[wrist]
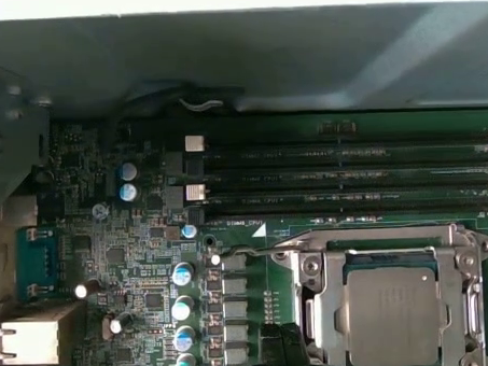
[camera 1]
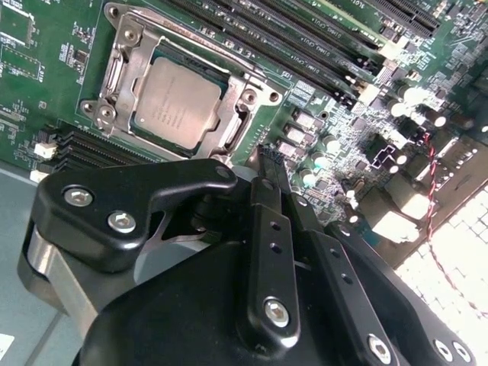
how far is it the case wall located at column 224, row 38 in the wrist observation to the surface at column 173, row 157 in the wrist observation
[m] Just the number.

0.093

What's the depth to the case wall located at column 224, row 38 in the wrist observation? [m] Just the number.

0.108

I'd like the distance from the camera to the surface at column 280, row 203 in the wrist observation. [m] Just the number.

0.194

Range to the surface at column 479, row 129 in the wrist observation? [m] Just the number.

0.193

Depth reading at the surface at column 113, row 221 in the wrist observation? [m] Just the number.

0.197

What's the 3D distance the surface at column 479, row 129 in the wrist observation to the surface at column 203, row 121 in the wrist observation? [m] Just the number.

0.127

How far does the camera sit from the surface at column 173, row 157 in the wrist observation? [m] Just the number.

0.193

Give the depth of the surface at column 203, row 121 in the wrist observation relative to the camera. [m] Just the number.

0.195

